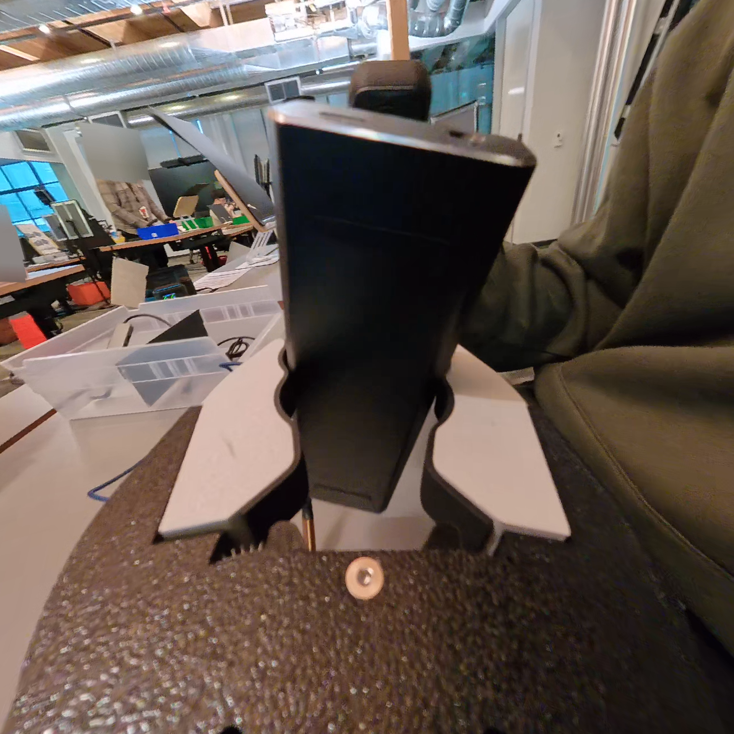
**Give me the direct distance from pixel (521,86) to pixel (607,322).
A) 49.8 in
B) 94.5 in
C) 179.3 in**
C)

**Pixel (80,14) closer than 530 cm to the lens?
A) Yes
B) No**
A)

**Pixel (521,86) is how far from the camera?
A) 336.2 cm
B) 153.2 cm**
A)

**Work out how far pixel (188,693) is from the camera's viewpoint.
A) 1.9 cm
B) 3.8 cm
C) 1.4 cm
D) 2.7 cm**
B)

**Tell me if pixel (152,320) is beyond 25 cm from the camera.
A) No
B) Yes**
B)

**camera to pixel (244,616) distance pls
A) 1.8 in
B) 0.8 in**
A)

